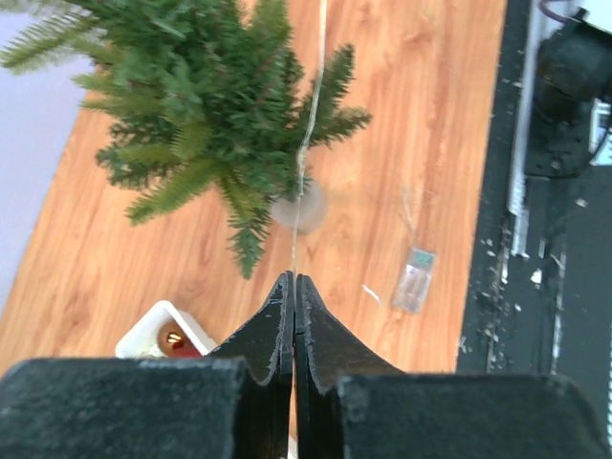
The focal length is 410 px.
depth reading for the surface at (268,184): 29 centimetres
farther from lens, the surface at (508,238) or the surface at (217,28): the surface at (508,238)
the surface at (575,82) depth from viewpoint: 42 centimetres
the surface at (271,53) to the surface at (278,119) straight line: 4 centimetres
range offset the surface at (571,93) behind the surface at (271,53): 17 centimetres
the surface at (278,119) depth estimate: 29 centimetres
point-to-point distance the surface at (508,238)–the surface at (217,28): 42 centimetres
